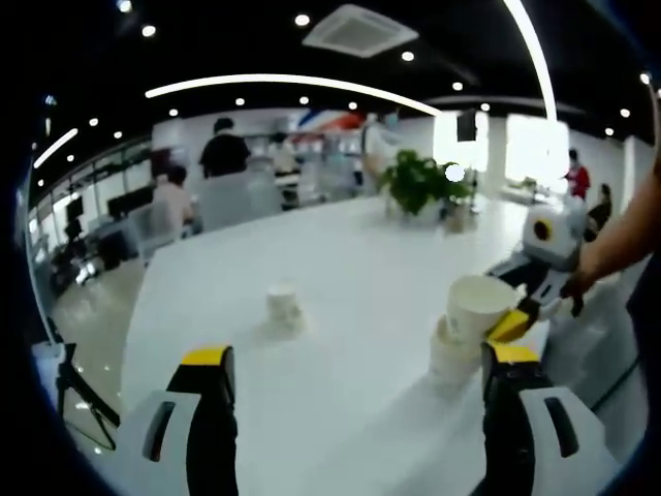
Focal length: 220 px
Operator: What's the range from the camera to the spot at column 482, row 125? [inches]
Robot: Close to 160.9 inches.
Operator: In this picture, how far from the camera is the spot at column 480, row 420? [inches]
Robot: The spot at column 480, row 420 sits about 7.2 inches away.
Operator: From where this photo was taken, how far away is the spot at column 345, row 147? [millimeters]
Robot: 5271 millimeters or so.
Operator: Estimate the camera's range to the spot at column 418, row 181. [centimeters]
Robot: 73.8 centimeters, roughly.
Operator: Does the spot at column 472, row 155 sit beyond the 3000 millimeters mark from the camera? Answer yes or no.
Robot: Yes.
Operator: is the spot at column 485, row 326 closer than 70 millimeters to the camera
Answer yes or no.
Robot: No.
